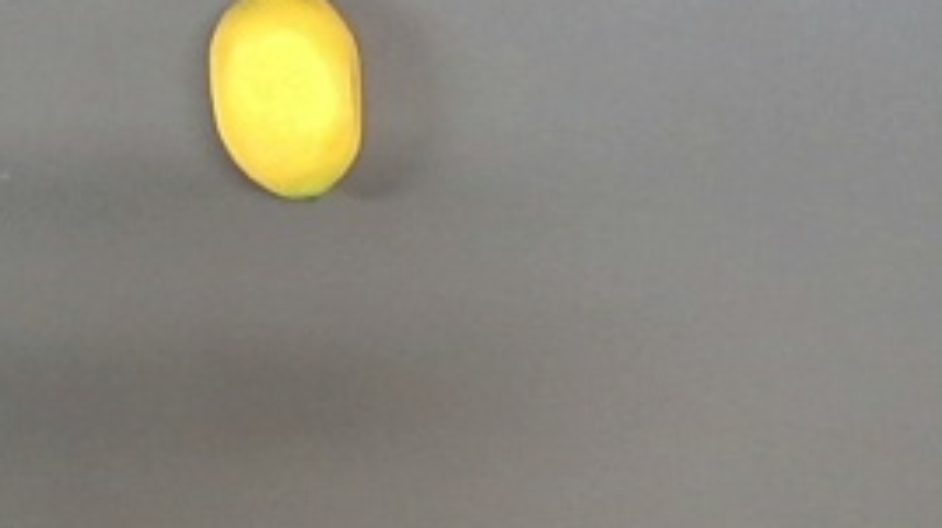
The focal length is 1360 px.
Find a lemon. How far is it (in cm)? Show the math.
Pixel: (281, 54)
Edge pixels: (211, 85), (358, 85)
Apparent size = 358 - 211 = 147 px
Physical size ~ 5.8 cm
Depth = focal length * physical size / apparent size = 1360 * 5.8 / 147 = 53.7 cm
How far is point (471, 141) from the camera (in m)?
0.589
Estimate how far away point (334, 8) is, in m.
0.581
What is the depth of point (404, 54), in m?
0.584
